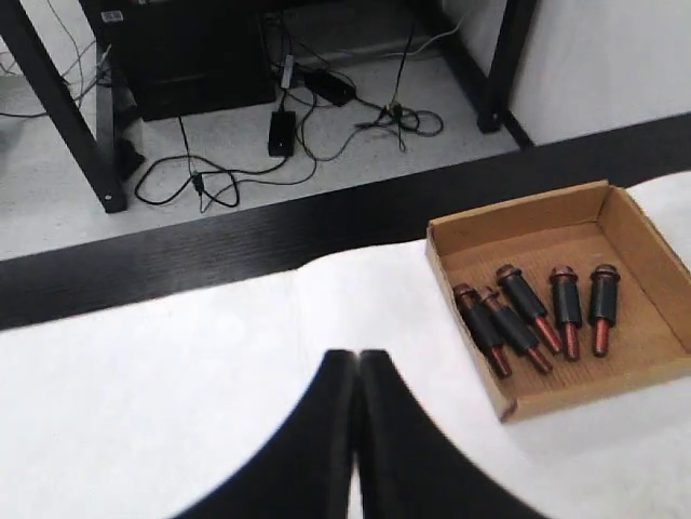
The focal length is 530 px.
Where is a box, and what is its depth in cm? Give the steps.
Pixel: (518, 233)
Endpoints: (540, 195), (594, 399)
Apparent size = √((594 - 540)² + (399 - 195)²) = 211 px
Real size ≈ 16.2 cm
Depth = focal length × real size / apparent size = 530 × 16.2 / 211 = 40.7 cm
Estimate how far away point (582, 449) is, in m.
0.34
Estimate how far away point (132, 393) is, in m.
0.37
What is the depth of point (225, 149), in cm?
161.8
